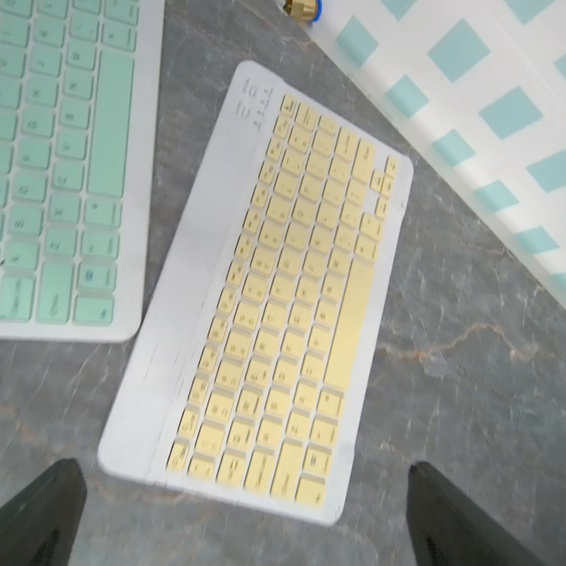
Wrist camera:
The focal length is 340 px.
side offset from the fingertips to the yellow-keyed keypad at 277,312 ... Right 1 in.
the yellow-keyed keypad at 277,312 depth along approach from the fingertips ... 5 in.
